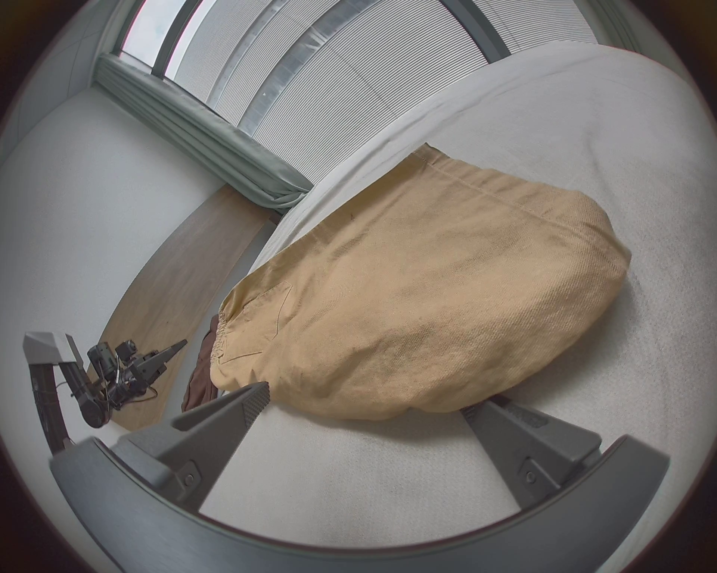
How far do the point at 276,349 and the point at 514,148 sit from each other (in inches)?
11.23

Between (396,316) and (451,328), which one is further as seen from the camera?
(396,316)

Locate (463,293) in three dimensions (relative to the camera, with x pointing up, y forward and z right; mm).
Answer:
(-2, 76, 45)

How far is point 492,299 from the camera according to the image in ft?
0.212

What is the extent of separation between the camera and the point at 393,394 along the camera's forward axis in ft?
0.267

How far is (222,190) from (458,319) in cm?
145.5

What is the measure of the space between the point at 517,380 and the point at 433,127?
0.422m

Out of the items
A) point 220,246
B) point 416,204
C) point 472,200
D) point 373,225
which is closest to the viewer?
point 472,200

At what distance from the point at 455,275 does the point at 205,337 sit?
25.19 inches

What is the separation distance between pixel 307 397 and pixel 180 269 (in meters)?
1.053

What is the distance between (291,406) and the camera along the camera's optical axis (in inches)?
6.17

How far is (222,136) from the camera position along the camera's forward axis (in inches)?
31.81

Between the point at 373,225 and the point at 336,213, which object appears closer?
the point at 373,225

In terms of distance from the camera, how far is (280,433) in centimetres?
14.6

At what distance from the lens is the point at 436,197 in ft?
0.496

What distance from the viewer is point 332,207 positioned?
40.5 cm

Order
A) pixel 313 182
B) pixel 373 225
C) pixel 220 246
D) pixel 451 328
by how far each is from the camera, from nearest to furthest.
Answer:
pixel 451 328
pixel 373 225
pixel 220 246
pixel 313 182

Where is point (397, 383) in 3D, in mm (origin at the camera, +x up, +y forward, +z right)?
(-43, 81, 18)

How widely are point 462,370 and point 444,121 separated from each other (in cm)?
41.1

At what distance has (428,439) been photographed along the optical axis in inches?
2.86

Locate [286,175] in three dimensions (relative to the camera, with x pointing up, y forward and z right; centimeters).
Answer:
(69.7, 106.7, -44.5)

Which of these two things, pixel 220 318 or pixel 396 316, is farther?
pixel 220 318

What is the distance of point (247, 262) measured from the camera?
1023 millimetres
